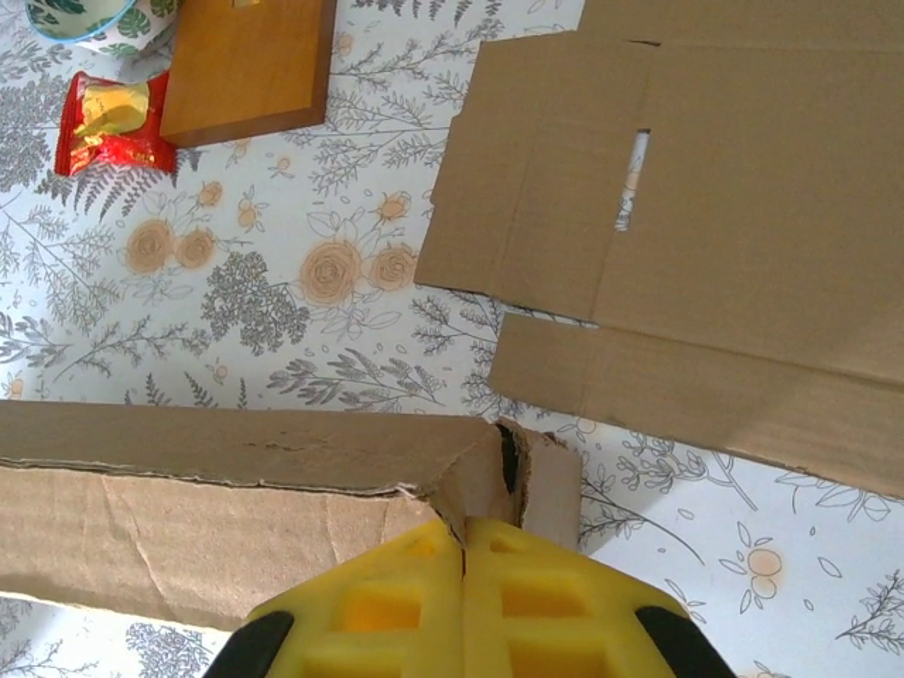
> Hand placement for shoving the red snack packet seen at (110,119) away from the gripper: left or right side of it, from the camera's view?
Right
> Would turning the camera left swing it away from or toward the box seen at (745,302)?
Away from
